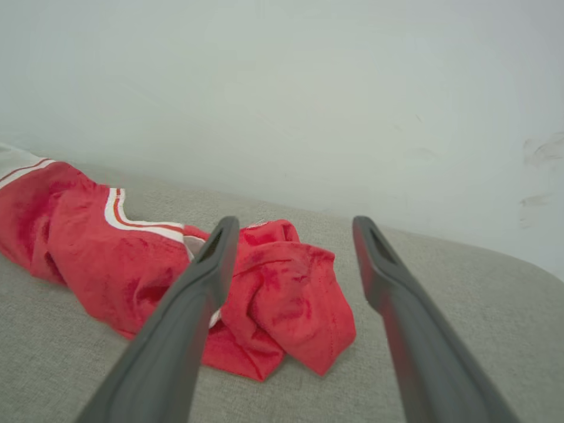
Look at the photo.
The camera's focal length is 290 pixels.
Along the camera's viewing axis, point [22, 194] is 254 millimeters out.
In this image, the depth of point [363, 31] is roughly 421 millimeters.
In camera coordinates, point [37, 104] has a depth of 629 millimeters.
The camera's distance to point [318, 315] comes out to 190 millimeters.
The range from the camera to point [336, 324] is 193 millimeters.
The estimated depth of point [213, 367] from the camera is 191 millimeters.
The distance separating point [363, 31] and point [213, 367] is roughly 473 millimeters.
From the lens, point [163, 49] is about 505 millimeters away.
